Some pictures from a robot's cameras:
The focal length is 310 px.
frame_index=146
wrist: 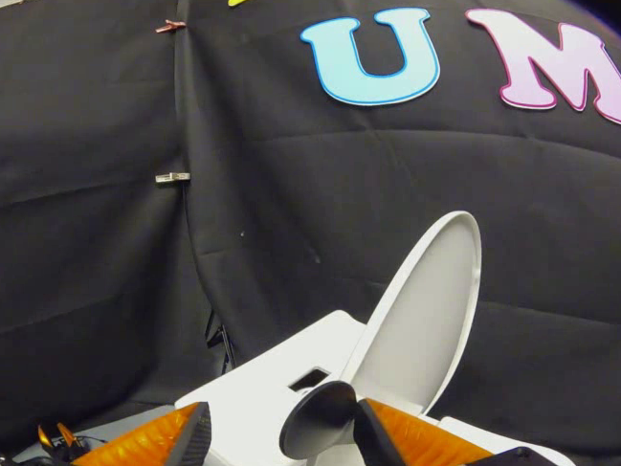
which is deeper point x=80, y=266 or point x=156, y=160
Farther: point x=156, y=160
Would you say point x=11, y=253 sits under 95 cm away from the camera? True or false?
true
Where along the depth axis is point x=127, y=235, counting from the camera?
Depth: 82 cm.
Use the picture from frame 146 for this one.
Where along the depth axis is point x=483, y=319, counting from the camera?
58 cm, roughly.
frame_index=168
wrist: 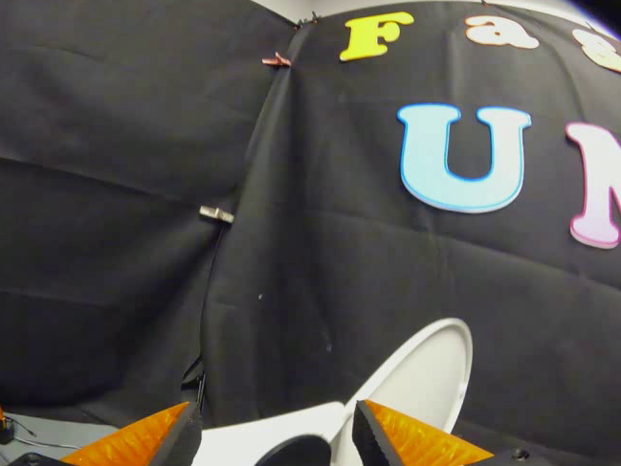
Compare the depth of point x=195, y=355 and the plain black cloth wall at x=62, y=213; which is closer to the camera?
Looks like the plain black cloth wall at x=62, y=213.
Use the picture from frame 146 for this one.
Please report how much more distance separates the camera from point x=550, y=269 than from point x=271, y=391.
Estimated 13 cm.
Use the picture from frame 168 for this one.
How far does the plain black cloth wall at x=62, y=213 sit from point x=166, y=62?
approx 59 cm
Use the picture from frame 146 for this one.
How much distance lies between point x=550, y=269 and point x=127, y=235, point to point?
Around 107 cm, point to point.
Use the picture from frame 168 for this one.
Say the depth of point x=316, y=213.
It's 90 cm away.
